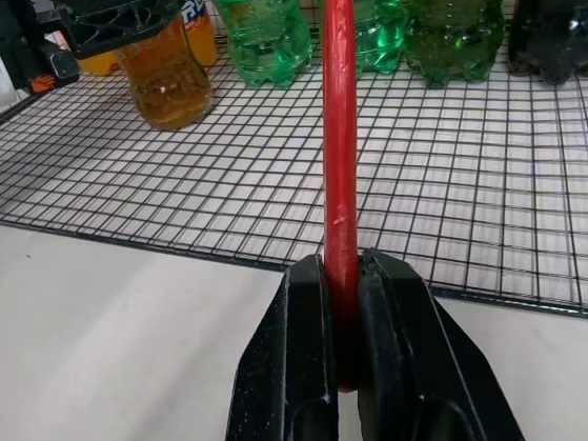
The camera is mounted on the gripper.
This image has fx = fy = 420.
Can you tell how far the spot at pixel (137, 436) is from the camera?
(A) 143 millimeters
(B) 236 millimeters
A
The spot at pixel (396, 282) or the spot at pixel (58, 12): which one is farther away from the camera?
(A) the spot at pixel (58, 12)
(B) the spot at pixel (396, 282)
A
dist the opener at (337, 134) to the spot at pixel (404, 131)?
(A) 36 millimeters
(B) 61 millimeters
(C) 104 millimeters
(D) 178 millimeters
D
